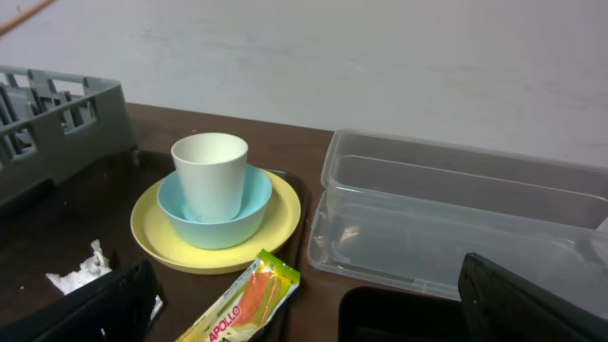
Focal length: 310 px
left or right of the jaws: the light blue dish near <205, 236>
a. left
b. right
a
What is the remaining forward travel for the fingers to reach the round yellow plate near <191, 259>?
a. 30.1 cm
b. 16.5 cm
b
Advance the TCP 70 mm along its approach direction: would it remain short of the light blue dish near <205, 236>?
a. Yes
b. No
a
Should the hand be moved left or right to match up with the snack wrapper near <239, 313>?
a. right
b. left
b
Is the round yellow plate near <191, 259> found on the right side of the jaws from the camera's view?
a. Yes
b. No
b
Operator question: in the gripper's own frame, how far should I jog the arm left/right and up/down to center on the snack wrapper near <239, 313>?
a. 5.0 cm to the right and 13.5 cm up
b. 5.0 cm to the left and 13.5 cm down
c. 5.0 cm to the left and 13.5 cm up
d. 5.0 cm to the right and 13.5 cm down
b
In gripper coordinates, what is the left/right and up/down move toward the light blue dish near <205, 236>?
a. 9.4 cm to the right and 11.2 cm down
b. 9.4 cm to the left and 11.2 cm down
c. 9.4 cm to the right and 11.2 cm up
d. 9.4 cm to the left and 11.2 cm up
b
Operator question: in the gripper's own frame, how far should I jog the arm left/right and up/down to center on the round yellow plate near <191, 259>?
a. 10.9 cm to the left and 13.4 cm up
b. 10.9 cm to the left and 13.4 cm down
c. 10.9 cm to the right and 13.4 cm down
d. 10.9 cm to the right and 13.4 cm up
b
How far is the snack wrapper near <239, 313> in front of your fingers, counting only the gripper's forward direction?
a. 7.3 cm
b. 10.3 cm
b
